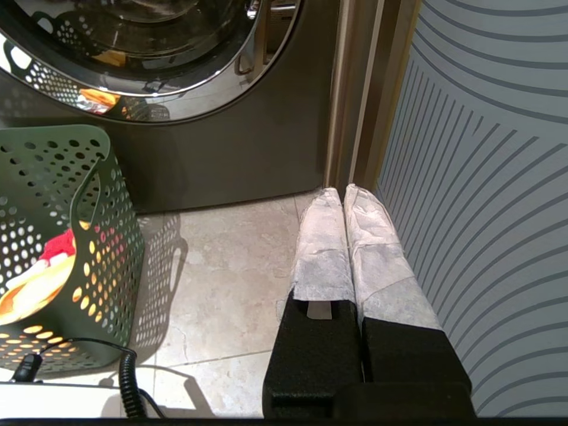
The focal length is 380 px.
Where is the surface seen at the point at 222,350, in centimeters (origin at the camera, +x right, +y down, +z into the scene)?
(-12.3, 27.5, 77.9)

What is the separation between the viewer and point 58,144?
2.508 ft

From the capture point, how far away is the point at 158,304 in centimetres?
84.5

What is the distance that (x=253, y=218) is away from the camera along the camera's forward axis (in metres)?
0.985

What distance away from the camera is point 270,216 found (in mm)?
989

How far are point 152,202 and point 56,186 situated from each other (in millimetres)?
199

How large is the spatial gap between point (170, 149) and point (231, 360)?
451mm

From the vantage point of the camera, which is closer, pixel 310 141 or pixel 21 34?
pixel 21 34

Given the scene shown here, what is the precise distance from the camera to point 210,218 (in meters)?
0.986

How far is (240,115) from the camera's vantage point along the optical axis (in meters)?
0.781

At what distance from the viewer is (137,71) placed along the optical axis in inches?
27.04

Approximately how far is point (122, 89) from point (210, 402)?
0.591 metres

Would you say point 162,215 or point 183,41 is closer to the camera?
point 183,41

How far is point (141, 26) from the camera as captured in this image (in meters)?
0.632

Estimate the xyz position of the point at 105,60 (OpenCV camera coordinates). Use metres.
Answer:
(-0.301, -0.259, 0.666)

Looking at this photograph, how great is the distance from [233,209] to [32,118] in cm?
45.7

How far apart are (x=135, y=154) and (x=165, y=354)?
0.415m

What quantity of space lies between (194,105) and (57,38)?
0.232 meters

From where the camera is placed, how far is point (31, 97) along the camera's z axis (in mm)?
700

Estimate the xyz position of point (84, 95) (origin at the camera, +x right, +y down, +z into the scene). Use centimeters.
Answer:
(-34.9, -20.8, 69.7)
